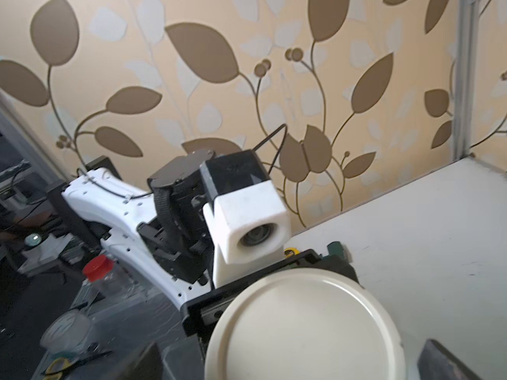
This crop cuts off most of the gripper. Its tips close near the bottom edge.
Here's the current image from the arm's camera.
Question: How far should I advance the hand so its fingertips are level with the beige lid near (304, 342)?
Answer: 1.0 cm

